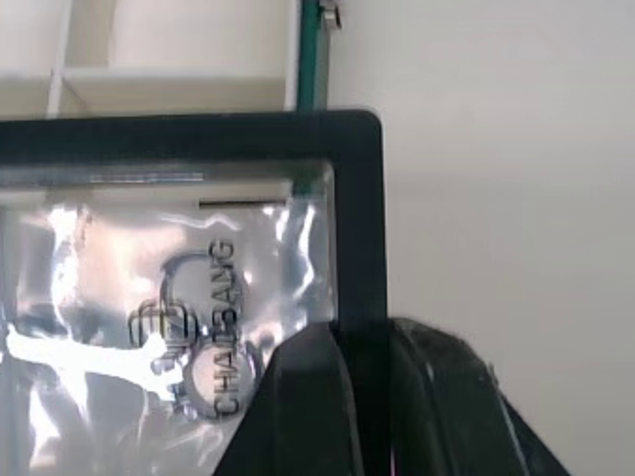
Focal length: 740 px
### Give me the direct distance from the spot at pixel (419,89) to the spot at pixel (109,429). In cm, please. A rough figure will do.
Straight line: 19cm.

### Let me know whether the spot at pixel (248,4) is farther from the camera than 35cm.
no

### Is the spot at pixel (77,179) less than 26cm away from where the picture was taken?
yes

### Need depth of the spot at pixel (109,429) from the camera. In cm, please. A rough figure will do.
Around 10cm.

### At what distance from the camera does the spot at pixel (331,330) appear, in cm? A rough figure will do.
The spot at pixel (331,330) sits about 10cm away.

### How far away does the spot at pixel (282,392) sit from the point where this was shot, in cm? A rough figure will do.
8cm or so.

